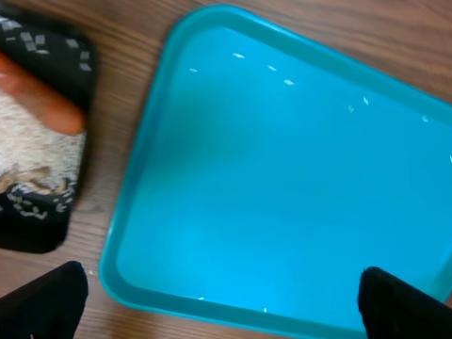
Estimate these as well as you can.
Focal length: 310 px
Of the teal tray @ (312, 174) and the carrot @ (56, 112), which do my fingertips lie closer to? Reply in plain English.
Answer: Between the teal tray and the carrot, my fingertips are closest to the carrot.
